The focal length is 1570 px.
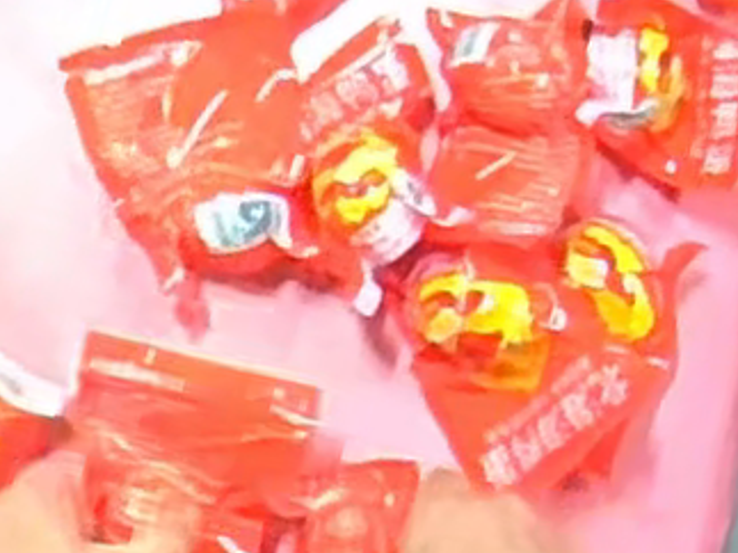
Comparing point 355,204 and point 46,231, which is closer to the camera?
point 355,204

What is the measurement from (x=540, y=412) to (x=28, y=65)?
274 mm

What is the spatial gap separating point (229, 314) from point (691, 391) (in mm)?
200

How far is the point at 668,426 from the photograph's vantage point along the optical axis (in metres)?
0.66

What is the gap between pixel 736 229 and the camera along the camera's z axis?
664mm

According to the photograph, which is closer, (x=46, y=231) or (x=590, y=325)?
(x=590, y=325)

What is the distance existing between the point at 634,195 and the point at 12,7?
0.943 feet

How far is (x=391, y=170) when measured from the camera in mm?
631

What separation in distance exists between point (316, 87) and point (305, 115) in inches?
0.55

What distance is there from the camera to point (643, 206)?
2.195 feet

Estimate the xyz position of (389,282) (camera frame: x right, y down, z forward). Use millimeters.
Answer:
(9, 2, 664)

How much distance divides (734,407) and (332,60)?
22.8 centimetres

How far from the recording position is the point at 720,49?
2.168 ft

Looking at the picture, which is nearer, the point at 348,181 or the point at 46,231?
the point at 348,181

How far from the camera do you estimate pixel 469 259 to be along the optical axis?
642mm

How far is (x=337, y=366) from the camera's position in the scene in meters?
0.67

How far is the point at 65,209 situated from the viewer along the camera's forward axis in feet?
2.28

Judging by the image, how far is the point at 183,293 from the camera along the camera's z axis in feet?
2.24

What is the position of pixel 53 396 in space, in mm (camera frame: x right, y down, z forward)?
(-129, 49, 661)

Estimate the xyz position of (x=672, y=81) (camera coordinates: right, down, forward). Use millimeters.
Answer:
(126, -81, 643)
